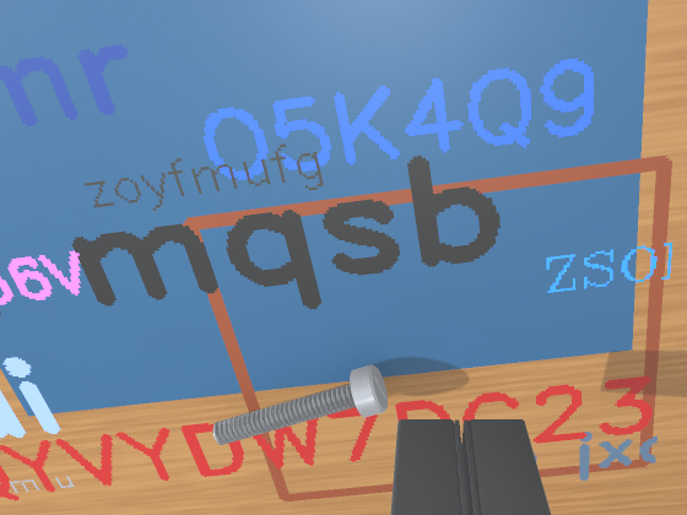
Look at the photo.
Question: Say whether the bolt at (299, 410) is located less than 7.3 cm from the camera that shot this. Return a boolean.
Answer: false

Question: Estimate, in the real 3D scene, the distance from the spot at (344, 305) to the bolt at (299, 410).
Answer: roughly 2.3 cm

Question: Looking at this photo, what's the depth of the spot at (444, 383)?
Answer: roughly 13.5 cm

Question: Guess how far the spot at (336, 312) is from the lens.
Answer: roughly 12.8 cm

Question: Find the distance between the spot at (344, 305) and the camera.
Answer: roughly 12.7 cm

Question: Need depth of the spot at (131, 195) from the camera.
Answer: roughly 11.8 cm

